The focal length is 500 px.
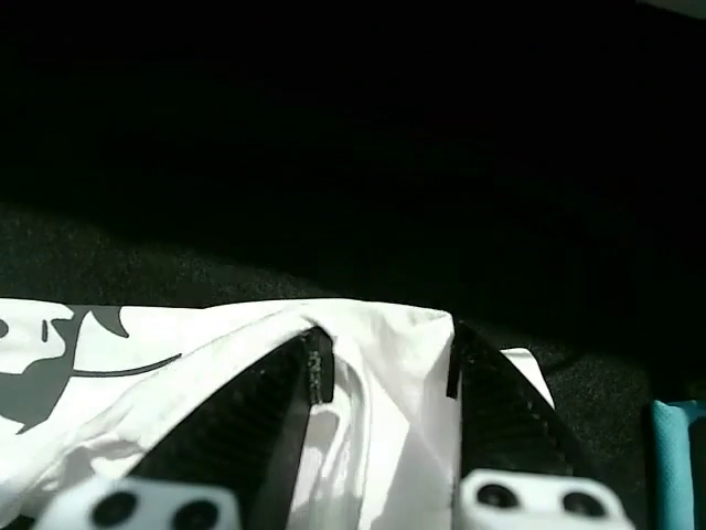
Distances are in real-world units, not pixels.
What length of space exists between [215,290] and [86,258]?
0.05 m

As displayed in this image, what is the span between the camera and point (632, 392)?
196 millimetres

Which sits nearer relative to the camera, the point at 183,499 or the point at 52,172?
the point at 183,499

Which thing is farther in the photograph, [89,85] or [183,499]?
[89,85]

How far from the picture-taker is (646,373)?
19.7 centimetres

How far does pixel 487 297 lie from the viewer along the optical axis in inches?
8.01

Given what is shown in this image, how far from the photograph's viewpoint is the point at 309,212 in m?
0.21

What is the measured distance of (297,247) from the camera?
0.21 metres

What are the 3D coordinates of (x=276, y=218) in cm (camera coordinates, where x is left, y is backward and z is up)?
(3.0, -20.9, 1.6)

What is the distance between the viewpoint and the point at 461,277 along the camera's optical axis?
205 millimetres

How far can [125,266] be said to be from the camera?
0.20 metres

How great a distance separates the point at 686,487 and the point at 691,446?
14 mm

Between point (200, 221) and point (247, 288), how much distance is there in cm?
3.5

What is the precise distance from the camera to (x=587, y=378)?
19.7 centimetres

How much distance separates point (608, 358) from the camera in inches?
7.81

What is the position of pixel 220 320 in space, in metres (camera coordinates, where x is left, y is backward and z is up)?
(0.049, -0.193, -0.024)

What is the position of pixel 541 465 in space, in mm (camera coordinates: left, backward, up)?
(-32, -85, -35)

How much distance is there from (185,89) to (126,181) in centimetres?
4.9

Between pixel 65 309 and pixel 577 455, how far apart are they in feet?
0.60

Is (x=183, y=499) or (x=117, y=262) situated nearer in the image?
(x=183, y=499)
